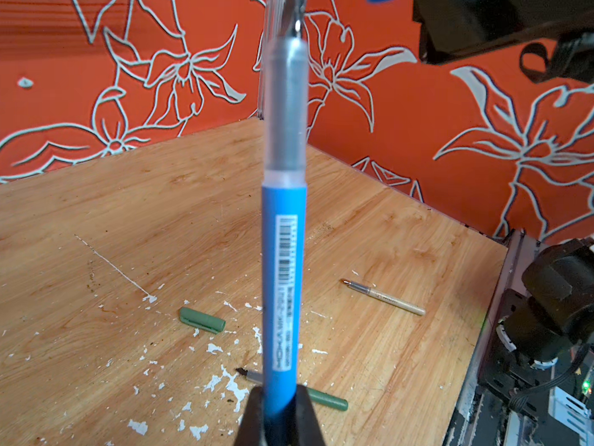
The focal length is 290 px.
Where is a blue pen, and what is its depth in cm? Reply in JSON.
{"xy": [287, 56], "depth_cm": 6.3}
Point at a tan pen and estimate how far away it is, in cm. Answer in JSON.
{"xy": [358, 287], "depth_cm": 42.6}
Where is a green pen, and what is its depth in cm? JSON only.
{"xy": [321, 398], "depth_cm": 30.3}
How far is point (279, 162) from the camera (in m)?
0.069
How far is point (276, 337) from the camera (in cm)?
7.9
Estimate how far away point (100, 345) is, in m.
0.319
